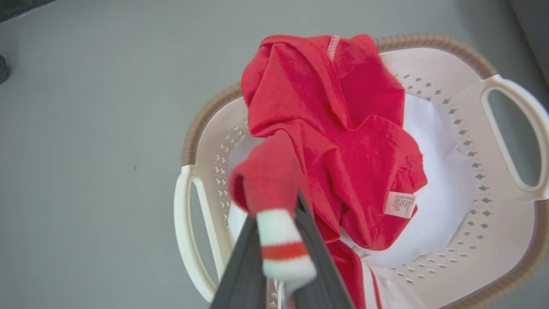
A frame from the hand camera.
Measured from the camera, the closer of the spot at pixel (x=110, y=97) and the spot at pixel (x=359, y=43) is the spot at pixel (x=359, y=43).
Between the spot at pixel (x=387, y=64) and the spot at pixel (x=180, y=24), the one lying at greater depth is the spot at pixel (x=180, y=24).
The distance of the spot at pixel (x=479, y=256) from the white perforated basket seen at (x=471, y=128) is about 12.1 centimetres.
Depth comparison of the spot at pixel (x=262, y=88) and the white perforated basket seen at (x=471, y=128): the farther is the white perforated basket seen at (x=471, y=128).
